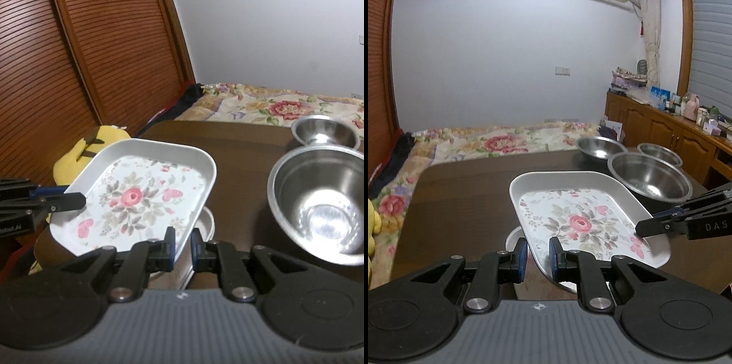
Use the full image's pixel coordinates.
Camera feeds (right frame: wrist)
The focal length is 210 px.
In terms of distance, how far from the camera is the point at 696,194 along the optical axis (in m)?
0.413

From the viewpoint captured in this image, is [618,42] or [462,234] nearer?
[462,234]

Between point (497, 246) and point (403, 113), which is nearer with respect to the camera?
point (497, 246)

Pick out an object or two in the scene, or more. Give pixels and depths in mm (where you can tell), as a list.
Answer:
- dark wooden table (462, 196): 345 mm
- white dish (513, 237)
- wooden cabinet (664, 125): 1476 mm
- floral cover (496, 143): 1212 mm
- white rectangular tray (580, 221): 189 mm

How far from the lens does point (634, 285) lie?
6.5 centimetres

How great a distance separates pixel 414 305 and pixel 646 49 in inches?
98.88

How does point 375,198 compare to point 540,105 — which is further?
point 540,105

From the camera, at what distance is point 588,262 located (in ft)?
0.283

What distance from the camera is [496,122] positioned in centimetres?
207.1

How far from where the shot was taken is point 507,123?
2.110 m

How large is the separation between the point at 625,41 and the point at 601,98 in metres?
0.820

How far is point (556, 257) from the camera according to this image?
10.6 cm

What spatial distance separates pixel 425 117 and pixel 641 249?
2234 millimetres

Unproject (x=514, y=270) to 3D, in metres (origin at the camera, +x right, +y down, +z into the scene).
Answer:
(-0.017, 0.043, 0.093)

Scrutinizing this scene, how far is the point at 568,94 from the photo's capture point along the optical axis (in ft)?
7.010

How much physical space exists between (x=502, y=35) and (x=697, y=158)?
6.491 feet

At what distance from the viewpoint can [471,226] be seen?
286 mm

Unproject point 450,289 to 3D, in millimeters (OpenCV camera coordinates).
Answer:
(-37, 40, 64)
